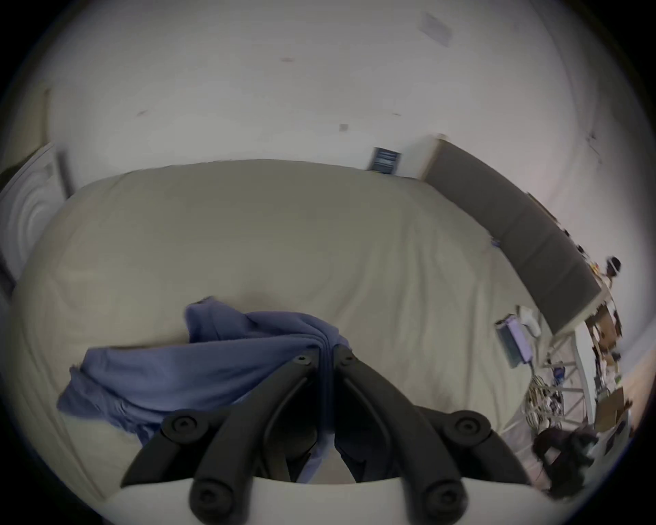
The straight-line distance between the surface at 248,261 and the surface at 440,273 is 46.2 centimeters.
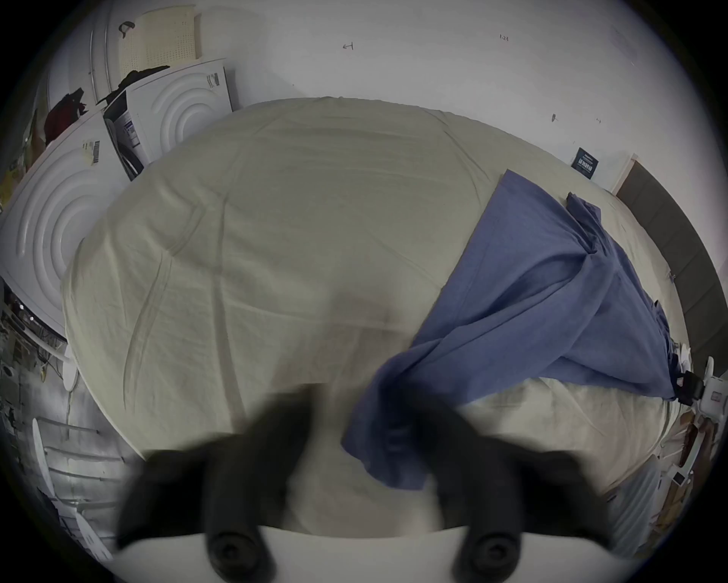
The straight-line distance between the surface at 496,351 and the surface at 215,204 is 34.6 centimeters.
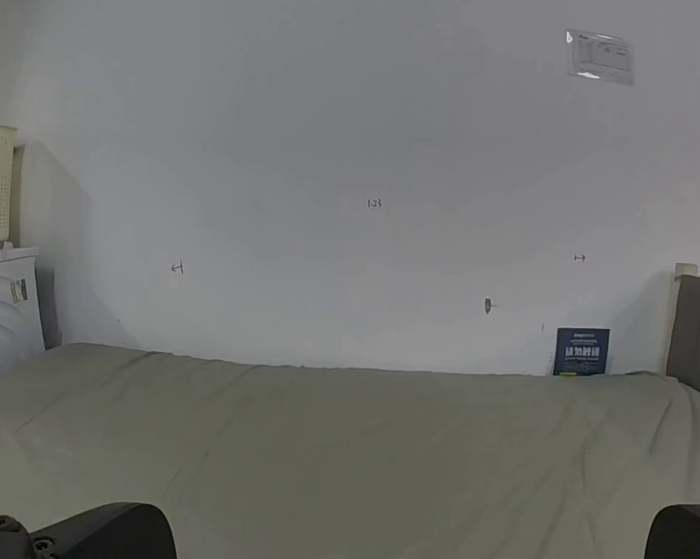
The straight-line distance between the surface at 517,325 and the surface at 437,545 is 83.5 centimeters.
